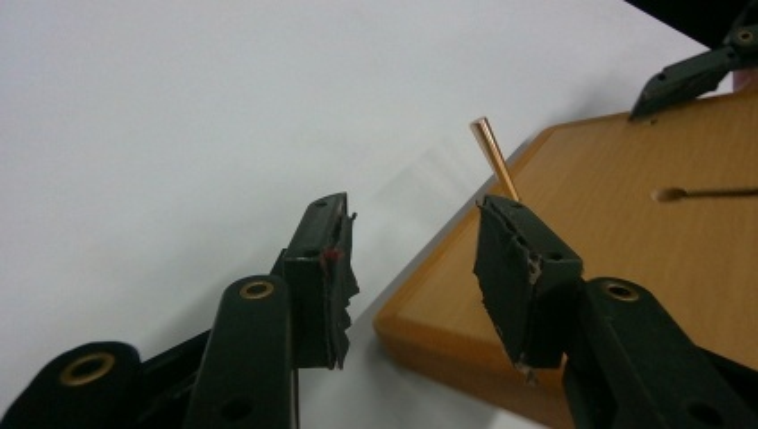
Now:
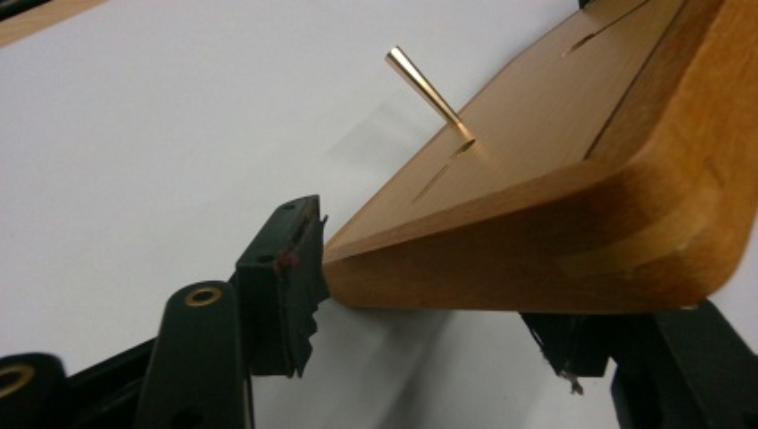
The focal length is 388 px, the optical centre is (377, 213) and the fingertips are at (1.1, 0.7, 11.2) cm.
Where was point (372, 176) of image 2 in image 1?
[415, 225]
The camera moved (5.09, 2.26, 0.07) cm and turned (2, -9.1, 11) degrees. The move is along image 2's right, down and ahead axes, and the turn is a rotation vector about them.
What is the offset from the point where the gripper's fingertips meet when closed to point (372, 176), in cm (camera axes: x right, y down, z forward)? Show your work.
In image 1: (415, 225)
Lens distortion: small
With the camera's turn undone = (415, 225) rotated by (-2, 9.1, -11) degrees = (481, 225)
Disparity in x = 481 - 372 = 109 px
Pixels from centre = 481 - 377 = 104 px
Depth = (focal length * move right - pixels from centre * move ahead) / disparity = (388 * 5.09 - 104 * 0.07) / 109 = (1974.92 - 7.28) / 109 = 1967.64 / 109 = 18.1 cm
Right of the camera = (x - centre x) * depth / focal length = (372 - 377) * 18.1 / 388 = -0.2 cm
Down from the camera = (y - centre y) * depth / focal length = (176 - 213) * 18.1 / 388 = -1.7 cm
From the fingertips = (right, down, depth) - fingertips = (-0.2, -1.7, 18.1) - (1.1, 0.7, 11.2) = (-1.3, -2.4, 6.9) cm
Between the fingers? no
